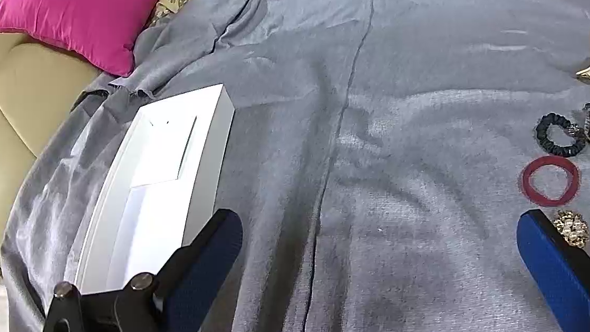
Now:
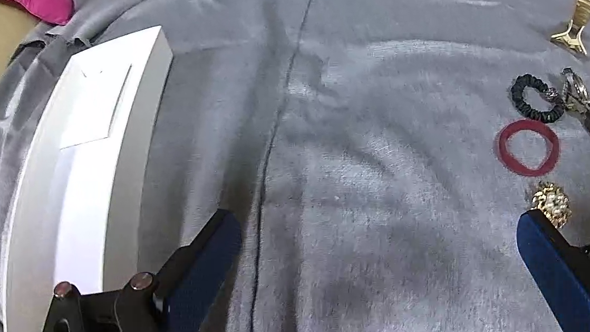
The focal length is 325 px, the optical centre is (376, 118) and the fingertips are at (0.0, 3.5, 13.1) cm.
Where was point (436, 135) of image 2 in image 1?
[467, 175]
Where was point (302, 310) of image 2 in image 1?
[346, 321]
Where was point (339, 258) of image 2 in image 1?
[379, 279]
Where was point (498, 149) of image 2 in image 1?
[522, 184]
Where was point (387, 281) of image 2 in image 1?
[420, 298]
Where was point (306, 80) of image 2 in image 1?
[354, 131]
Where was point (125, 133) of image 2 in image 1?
[196, 177]
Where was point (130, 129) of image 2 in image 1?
[200, 173]
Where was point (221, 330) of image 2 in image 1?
out of view
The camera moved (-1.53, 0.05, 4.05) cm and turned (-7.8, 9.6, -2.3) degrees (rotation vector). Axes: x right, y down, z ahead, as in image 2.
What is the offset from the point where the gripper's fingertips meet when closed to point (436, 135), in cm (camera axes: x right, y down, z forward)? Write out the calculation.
Match in image 1: (467, 175)
Lens distortion: too large to triangulate
Estimated depth ≈ 24.7 cm
Right of the camera = (x - centre x) * depth / focal length = (436 - 376) * 24.7 / 325 = 4.6 cm
Down from the camera = (y - centre y) * depth / focal length = (135 - 118) * 24.7 / 325 = 1.3 cm
Offset = (right, down, depth) - fingertips = (4.6, 1.3, 24.7) - (0.0, 3.5, 13.1) = (4.6, -2.2, 11.6) cm
Between the fingers? no
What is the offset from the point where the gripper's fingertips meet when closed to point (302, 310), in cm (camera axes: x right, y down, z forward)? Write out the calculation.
Match in image 1: (346, 321)
Lens distortion: too large to triangulate
Estimated depth ≈ 15.9 cm
Right of the camera ≈ -4.2 cm
Down from the camera ≈ 10.9 cm
Offset = (right, down, depth) - fingertips = (-4.2, 10.9, 15.9) - (0.0, 3.5, 13.1) = (-4.2, 7.4, 2.8) cm
Between the fingers? no
